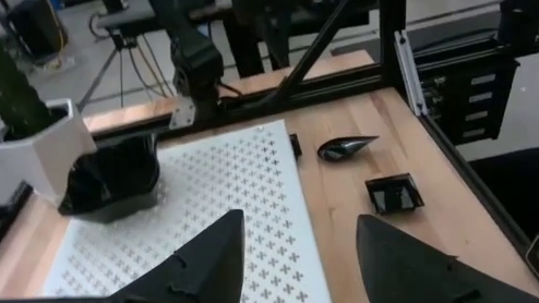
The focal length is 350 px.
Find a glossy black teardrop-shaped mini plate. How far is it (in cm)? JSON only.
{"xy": [338, 148], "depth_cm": 55.6}
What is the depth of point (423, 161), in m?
0.512
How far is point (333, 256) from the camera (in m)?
0.429
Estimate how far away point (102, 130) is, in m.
0.772
